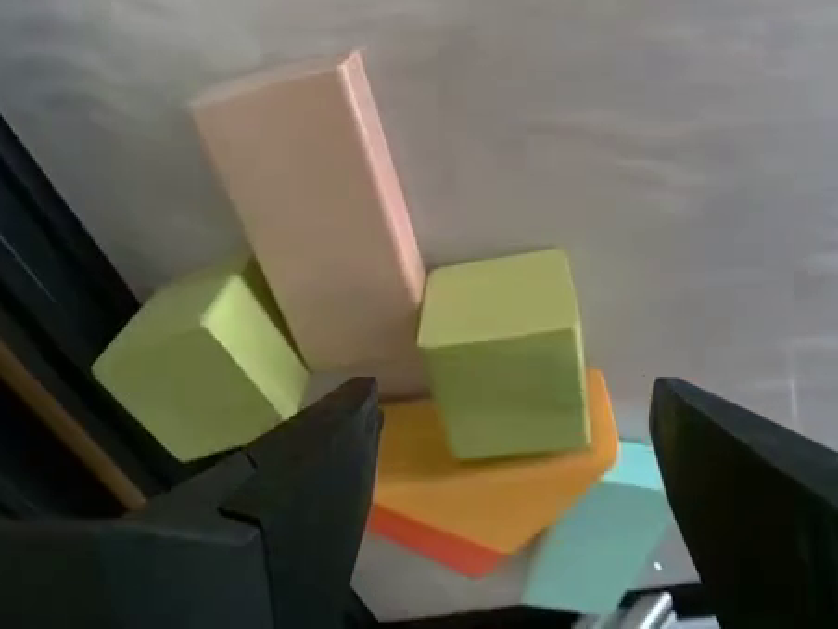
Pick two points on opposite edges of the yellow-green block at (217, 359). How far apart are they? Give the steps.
Physical span ≈ 3.5 cm
Edge pixels: (123, 404), (279, 330)
Span in pixels = sqrt((279 - 123)^2 + (404 - 330)^2) = 173 px
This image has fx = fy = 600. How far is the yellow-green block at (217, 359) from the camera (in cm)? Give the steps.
Depth = focal length * physical span / span in pixels = 600 * 3.5 / 173 = 12.1 cm
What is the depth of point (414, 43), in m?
0.111
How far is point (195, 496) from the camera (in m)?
0.064
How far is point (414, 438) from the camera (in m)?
0.136
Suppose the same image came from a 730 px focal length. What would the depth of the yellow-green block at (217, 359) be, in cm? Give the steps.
Depth = focal length * physical span / span in pixels = 730 * 3.5 / 173 = 14.8 cm
